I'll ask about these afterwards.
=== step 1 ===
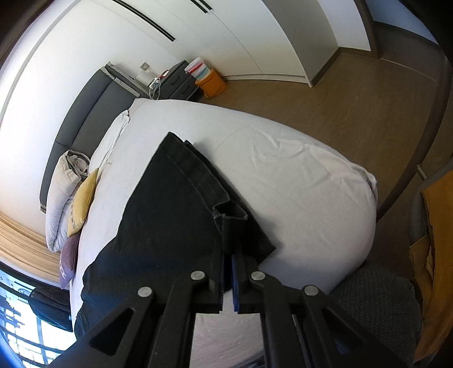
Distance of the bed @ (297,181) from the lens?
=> 12.8 cm.
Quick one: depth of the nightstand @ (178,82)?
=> 142.9 cm.
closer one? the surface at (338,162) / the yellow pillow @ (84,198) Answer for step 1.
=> The surface at (338,162).
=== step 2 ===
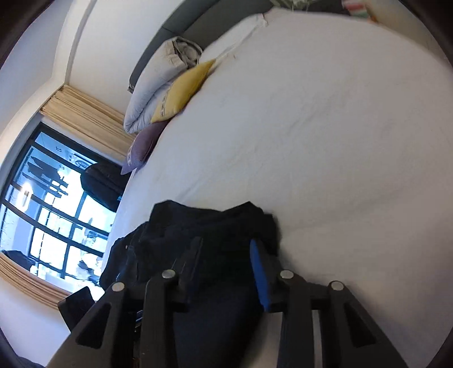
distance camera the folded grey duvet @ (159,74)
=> 101.5 cm.
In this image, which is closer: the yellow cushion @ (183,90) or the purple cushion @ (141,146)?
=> The yellow cushion.
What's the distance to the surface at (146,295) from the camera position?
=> 6.1 cm.
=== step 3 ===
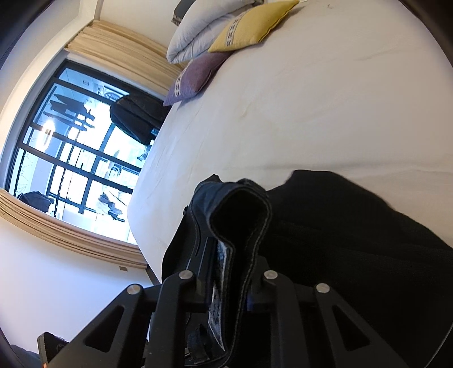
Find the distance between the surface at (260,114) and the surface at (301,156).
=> 15.7 cm.
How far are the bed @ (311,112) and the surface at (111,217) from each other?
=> 350.9 cm.
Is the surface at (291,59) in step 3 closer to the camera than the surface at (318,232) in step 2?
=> No.
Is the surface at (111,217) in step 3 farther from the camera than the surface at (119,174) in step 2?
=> Yes.
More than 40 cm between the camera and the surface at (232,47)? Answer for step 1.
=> Yes.
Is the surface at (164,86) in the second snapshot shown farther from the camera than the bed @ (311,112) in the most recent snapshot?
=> Yes.
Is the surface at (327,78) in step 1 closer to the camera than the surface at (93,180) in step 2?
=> Yes.
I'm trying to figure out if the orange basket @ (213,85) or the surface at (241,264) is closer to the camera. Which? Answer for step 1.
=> The surface at (241,264).
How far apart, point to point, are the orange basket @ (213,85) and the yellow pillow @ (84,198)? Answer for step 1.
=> 144.8 cm.
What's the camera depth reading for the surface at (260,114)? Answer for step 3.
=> 32.4 cm.
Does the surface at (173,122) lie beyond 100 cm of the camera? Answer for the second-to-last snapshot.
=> No.
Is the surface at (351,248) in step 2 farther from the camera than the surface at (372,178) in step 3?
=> No.
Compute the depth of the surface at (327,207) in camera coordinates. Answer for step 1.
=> 10.8 cm.
